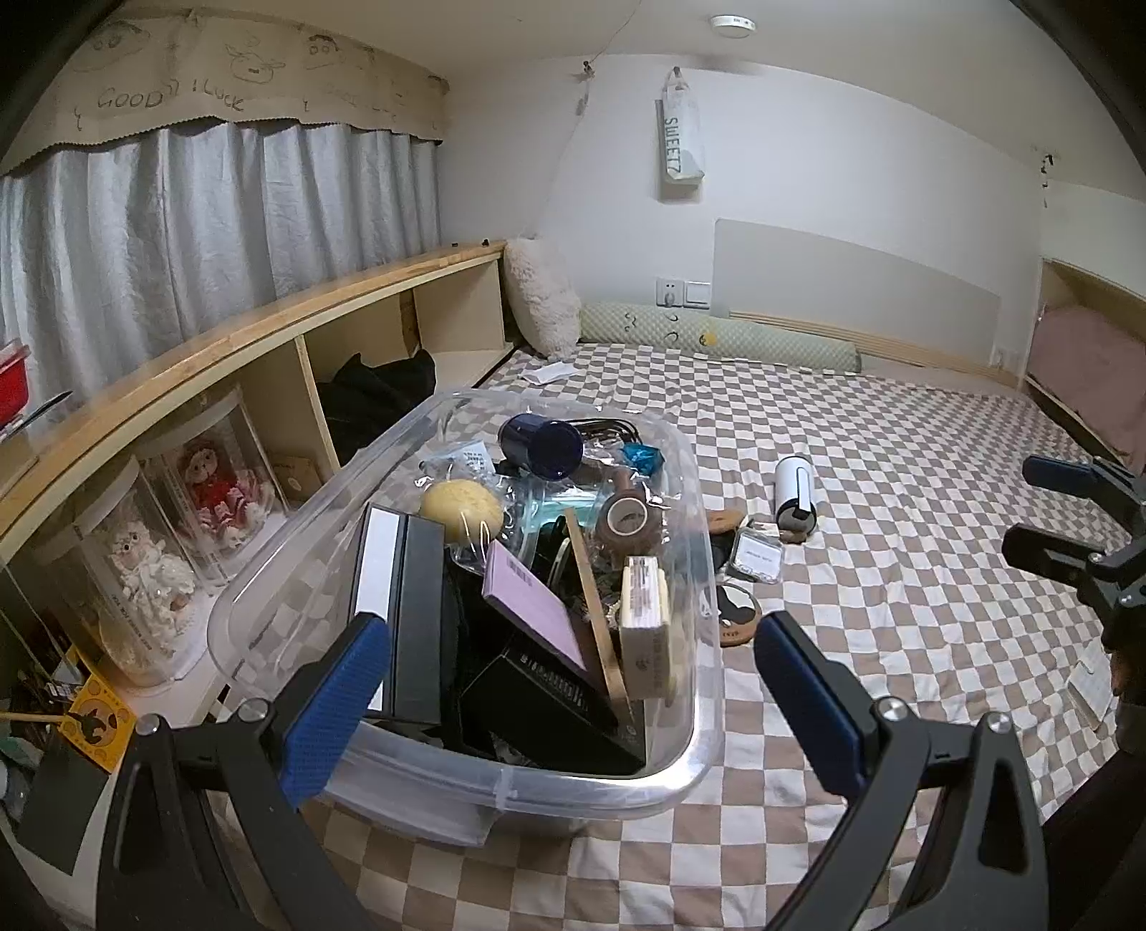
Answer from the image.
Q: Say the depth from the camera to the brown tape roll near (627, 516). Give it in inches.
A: about 13.0 in
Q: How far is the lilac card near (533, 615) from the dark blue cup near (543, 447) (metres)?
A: about 0.169 m
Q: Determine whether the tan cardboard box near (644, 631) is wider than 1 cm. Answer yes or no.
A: yes
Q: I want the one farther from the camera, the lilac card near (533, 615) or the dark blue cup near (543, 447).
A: the dark blue cup
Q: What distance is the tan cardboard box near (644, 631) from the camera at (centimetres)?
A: about 20.4 cm
